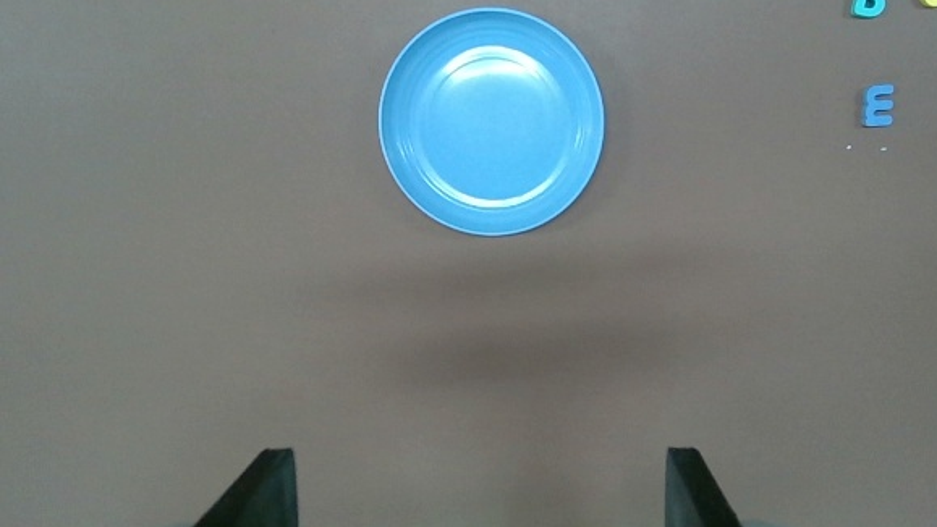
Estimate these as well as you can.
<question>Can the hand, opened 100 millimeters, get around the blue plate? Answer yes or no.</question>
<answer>No</answer>
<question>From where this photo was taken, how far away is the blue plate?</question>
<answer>About 566 millimeters</answer>
